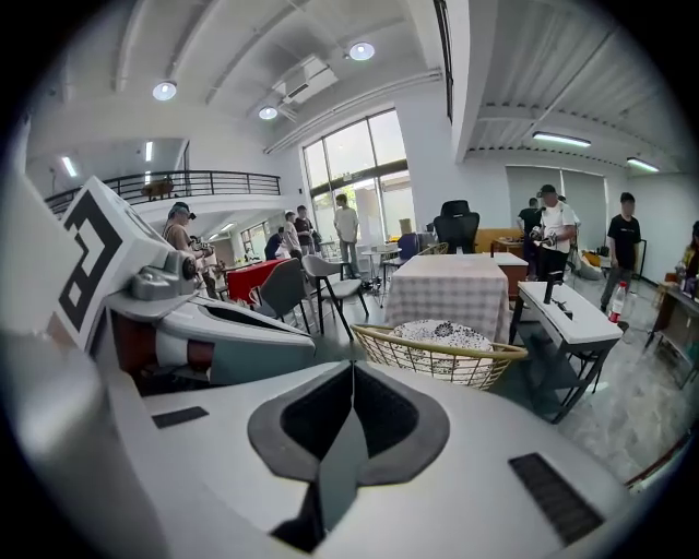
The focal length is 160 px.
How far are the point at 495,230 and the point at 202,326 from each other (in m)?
4.78

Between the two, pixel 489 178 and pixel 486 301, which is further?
pixel 489 178

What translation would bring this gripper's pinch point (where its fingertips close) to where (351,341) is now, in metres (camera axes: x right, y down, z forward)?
(-0.003, 0.504, 1.339)

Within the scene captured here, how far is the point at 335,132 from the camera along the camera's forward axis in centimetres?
431.0

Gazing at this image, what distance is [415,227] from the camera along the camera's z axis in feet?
13.80

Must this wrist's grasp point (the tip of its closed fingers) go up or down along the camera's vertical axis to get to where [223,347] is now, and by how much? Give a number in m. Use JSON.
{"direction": "up", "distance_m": 0.020}

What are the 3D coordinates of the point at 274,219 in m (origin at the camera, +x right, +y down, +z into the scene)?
(-2.442, -1.893, 4.750)

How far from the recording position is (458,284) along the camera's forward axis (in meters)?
0.77

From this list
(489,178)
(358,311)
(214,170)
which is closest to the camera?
(358,311)

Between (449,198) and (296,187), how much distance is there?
191.70 inches

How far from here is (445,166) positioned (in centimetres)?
329.6

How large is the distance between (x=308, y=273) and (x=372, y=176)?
4250mm

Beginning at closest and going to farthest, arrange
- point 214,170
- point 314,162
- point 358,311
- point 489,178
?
point 358,311, point 489,178, point 214,170, point 314,162

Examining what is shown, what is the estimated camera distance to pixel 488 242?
3.27 metres

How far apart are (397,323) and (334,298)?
0.56 m

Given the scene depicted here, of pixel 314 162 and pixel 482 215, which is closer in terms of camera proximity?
pixel 482 215

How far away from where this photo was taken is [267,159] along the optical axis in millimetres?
4790

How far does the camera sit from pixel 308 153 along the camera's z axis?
4.96 meters

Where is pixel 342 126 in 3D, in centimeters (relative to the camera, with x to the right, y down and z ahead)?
(-31.2, -487.8, 409.7)

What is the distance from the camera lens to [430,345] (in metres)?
0.25

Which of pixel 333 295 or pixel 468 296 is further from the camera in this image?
pixel 333 295

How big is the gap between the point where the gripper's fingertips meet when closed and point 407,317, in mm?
948

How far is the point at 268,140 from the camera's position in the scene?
15.198 feet

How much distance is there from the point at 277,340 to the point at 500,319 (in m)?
1.01

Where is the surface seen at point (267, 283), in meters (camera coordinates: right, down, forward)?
(-0.582, 0.023, 1.053)

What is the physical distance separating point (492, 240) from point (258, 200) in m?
6.86

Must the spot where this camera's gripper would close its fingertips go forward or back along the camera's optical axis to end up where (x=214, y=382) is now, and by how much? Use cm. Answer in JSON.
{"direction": "back", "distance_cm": 4.4}
